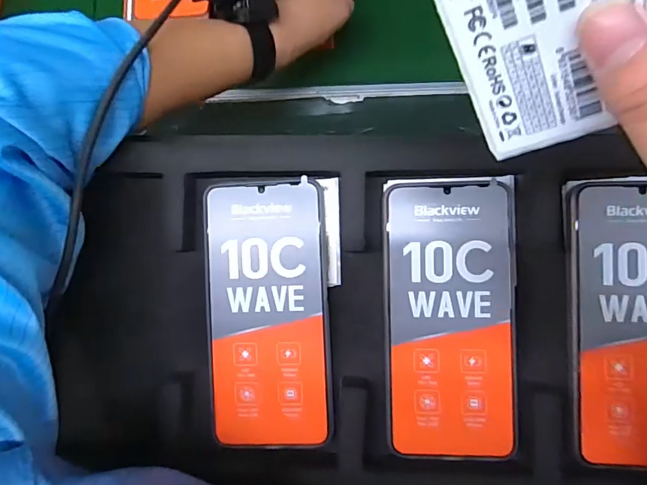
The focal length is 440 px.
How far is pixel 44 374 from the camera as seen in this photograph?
0.662 feet

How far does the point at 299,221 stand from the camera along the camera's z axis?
0.283 meters

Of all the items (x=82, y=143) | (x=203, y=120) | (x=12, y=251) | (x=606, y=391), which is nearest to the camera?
(x=12, y=251)

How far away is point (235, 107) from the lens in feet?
1.476

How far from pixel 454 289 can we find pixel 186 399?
0.192 metres

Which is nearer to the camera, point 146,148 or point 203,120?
point 146,148

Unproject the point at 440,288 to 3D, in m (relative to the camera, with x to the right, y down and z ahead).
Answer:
(0.073, 0.029, 0.276)

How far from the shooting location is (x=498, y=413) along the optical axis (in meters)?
0.271

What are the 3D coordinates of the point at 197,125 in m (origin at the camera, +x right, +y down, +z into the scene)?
(-0.129, -0.121, 0.451)

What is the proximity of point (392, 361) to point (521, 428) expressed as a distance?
3.44 inches

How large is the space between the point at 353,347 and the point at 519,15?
21.8 centimetres

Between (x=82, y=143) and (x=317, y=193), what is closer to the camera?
(x=82, y=143)

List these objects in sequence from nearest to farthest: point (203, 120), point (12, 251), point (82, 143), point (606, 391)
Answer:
point (12, 251) < point (82, 143) < point (606, 391) < point (203, 120)

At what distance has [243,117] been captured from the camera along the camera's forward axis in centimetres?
45.3

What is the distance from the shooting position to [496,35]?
0.423ft

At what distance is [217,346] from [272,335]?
0.122 ft

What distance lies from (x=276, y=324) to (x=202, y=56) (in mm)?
194

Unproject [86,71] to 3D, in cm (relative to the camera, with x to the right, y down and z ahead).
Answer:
(-12.8, -9.2, 23.7)

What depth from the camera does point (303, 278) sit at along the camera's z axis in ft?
0.926

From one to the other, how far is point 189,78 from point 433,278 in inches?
8.51

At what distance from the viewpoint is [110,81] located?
0.244 metres

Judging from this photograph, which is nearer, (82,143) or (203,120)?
(82,143)

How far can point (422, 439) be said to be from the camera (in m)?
0.273
